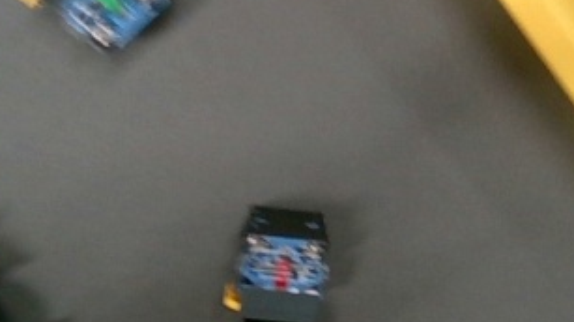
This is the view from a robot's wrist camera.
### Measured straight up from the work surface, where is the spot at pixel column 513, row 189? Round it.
Its height is 0 cm.

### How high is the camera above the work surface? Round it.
It's 29 cm up.

